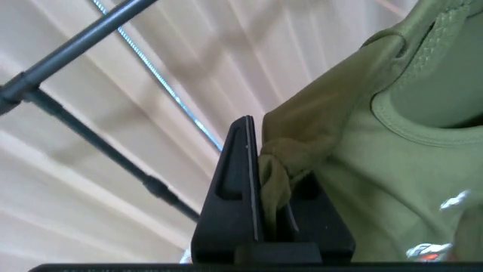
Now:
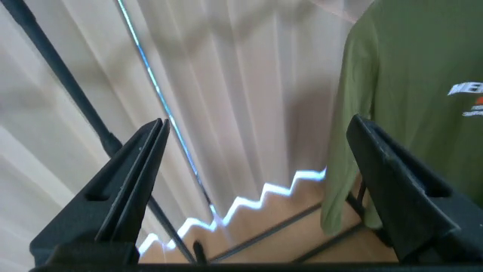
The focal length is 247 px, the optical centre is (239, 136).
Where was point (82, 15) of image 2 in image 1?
[108, 69]
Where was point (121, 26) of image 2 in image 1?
[141, 68]
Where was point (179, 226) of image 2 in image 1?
hidden
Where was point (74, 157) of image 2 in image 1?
[135, 183]
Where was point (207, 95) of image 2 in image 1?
[236, 104]
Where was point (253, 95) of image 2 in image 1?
[284, 91]
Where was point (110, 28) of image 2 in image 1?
[133, 72]
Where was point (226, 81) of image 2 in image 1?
[252, 87]
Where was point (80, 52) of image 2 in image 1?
[115, 99]
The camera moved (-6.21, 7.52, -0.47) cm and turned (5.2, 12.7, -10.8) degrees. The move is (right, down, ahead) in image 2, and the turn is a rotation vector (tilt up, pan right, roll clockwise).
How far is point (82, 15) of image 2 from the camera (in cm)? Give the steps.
In image 1: (108, 69)
Lens distortion: small
Without the rotation = (108, 69) rotated by (-5.2, -12.7, 10.8) degrees = (48, 53)
Parallax in y = 53 - 15 = 38 px
Pixels from centre = 53 - 136 = -83 px
Depth = (focal length * move down - pixels from centre * move ahead) / parallax = (247 * 7.52 - (-83) * (-0.47)) / 38 = (1857.44 - 39.01) / 38 = 1818.43 / 38 = 47.9 cm
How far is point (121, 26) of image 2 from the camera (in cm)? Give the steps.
In image 1: (141, 68)
Lens distortion: small
Without the rotation = (141, 68) rotated by (-5.2, -12.7, 10.8) degrees = (89, 61)
Parallax in y = 61 - 26 = 35 px
Pixels from centre = 61 - 136 = -75 px
Depth = (focal length * move down - pixels from centre * move ahead) / parallax = (247 * 7.52 - (-75) * (-0.47)) / 35 = (1857.44 - 35.25) / 35 = 1822.19 / 35 = 52.1 cm
